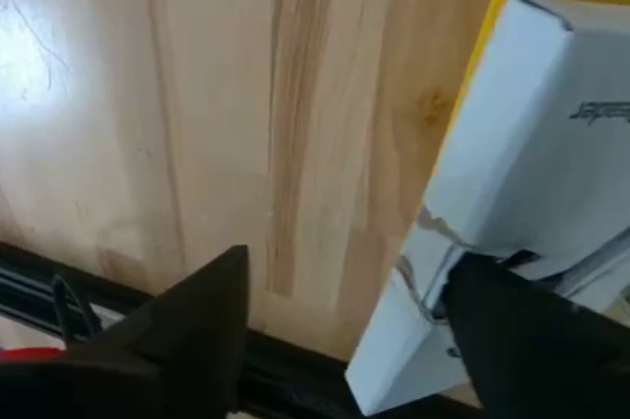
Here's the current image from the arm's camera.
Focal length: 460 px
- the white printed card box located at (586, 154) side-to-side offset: 4 cm right
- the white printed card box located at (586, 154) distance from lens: 8 cm
